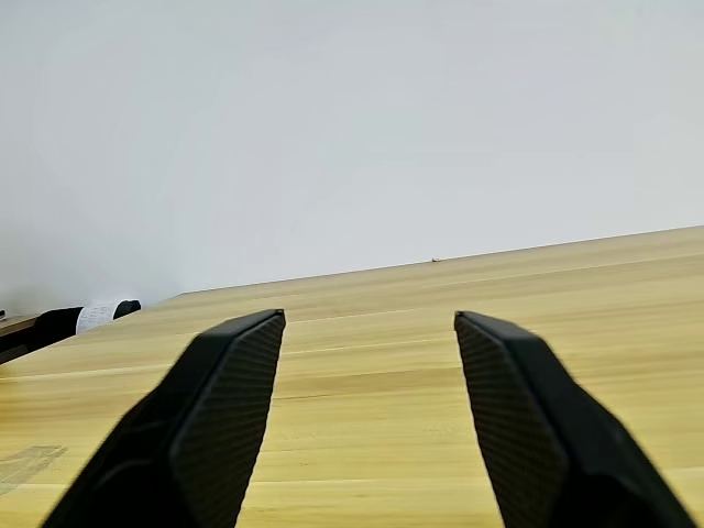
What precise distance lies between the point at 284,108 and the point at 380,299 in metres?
0.470

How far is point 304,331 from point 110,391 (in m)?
0.219

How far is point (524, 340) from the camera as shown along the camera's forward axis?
0.234 feet

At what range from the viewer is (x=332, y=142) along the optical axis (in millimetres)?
705

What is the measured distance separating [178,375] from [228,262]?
799 mm

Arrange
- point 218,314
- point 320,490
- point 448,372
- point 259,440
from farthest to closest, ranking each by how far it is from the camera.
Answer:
1. point 218,314
2. point 448,372
3. point 320,490
4. point 259,440

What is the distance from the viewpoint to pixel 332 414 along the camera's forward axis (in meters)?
0.264

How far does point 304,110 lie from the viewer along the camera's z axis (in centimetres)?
69.6

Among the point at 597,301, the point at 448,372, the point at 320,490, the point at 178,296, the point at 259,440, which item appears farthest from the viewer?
the point at 178,296

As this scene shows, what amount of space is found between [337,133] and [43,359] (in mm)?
638

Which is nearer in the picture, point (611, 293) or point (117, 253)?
point (611, 293)

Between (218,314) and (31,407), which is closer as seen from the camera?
(31,407)

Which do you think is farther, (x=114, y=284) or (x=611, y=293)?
(x=114, y=284)

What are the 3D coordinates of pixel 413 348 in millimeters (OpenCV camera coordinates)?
(60, 66, 354)

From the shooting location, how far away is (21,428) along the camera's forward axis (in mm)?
307

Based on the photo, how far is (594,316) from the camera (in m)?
0.366

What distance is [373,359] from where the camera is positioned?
0.344 metres

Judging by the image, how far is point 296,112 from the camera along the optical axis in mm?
700

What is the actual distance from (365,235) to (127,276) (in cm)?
62.2

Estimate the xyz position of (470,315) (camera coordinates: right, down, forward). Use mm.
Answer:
(32, 8, 95)

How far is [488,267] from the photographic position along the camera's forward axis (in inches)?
24.62

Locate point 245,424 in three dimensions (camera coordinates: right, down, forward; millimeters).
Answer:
(-26, 32, 77)

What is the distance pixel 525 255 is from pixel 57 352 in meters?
0.830
